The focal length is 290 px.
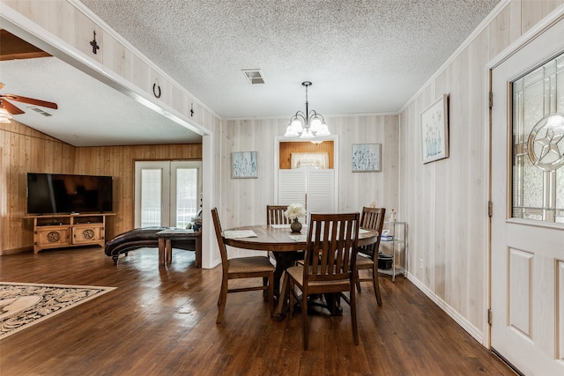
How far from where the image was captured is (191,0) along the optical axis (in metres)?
1.93

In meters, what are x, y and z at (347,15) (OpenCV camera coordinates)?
(0.47, -1.25, 2.08)

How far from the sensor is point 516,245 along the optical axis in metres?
1.81

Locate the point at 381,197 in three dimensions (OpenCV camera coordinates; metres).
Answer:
(1.59, 0.16, 4.61)

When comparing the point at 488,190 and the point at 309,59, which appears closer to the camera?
the point at 488,190

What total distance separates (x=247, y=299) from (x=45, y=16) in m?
2.79

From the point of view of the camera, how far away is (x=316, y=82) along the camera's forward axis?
132 inches

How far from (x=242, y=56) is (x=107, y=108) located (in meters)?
3.59

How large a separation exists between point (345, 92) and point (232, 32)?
1.81m

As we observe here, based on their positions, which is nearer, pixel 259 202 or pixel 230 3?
pixel 230 3

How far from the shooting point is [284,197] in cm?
482

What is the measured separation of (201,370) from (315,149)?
15.5 feet

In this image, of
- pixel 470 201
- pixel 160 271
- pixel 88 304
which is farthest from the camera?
pixel 160 271

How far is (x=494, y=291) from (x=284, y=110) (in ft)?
11.3

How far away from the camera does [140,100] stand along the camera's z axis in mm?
2738

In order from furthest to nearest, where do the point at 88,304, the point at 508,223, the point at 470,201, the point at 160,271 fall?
the point at 160,271
the point at 88,304
the point at 470,201
the point at 508,223

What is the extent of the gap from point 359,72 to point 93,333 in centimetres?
344

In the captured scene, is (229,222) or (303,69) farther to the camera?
(229,222)

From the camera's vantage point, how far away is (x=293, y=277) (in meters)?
2.37

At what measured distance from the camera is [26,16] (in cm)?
156

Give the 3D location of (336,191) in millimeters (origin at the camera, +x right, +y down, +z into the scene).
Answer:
(885, 58, 4699)

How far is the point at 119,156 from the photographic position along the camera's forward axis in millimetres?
7039

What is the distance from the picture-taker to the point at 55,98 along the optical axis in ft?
15.2
